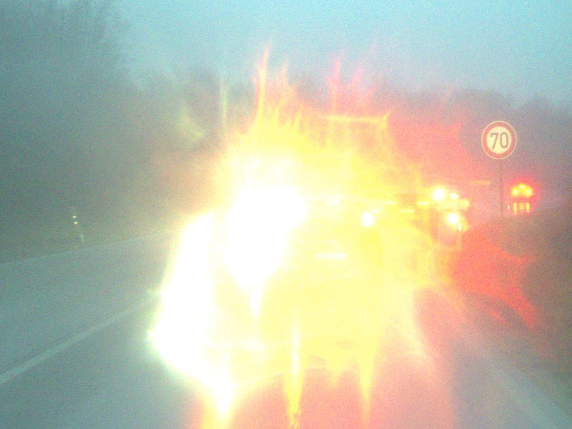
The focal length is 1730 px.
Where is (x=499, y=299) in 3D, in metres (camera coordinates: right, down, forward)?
(4.21, 1.67, 34.03)

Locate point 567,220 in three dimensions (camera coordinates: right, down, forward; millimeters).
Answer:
(5504, 118, 33776)

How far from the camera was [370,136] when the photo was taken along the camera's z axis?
34.2 m

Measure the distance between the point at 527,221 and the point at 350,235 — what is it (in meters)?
8.69

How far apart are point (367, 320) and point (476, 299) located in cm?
830

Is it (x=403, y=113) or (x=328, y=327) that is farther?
(x=403, y=113)

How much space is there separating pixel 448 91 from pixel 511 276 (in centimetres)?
383

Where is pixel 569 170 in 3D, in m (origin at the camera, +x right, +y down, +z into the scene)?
(5.53, -0.87, 33.63)

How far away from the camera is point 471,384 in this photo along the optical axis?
3413 centimetres

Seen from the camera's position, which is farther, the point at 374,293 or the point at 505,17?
the point at 505,17

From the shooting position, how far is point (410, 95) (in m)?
34.2

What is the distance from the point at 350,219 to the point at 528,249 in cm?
854

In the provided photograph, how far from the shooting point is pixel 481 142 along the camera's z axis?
34.1m

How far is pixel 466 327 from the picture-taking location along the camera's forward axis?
34138 millimetres

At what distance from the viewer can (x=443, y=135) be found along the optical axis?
34304 mm

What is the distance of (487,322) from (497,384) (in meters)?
1.25

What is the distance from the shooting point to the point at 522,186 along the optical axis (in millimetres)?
33974

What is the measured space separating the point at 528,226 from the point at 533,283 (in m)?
1.12

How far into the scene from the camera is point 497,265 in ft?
112

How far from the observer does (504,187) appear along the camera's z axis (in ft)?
112

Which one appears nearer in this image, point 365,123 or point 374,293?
point 374,293
